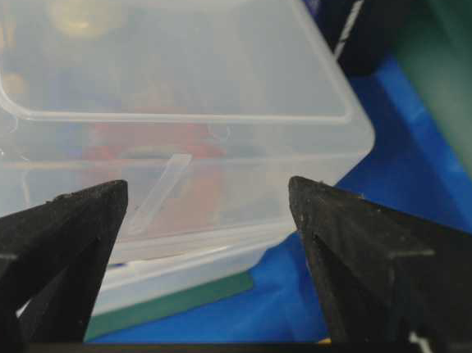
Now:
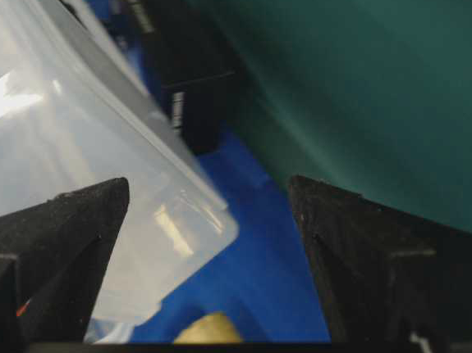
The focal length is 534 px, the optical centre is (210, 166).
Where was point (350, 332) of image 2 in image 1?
on the gripper
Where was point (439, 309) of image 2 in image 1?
on the gripper
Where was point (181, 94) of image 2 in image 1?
[361, 3]
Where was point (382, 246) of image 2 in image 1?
on the gripper
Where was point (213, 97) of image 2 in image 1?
[392, 12]
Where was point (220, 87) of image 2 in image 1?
[403, 1]
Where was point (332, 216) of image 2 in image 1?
on the gripper
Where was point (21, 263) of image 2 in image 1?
on the gripper
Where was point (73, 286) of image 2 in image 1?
on the gripper
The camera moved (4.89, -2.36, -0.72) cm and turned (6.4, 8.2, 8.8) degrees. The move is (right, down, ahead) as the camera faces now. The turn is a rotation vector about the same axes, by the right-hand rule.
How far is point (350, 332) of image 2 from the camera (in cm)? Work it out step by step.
In image 1: it moves with the camera, so can't triangulate
Depth: about 11.5 cm
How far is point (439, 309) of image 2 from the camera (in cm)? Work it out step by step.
In image 1: it moves with the camera, so can't triangulate
Depth: about 7.7 cm
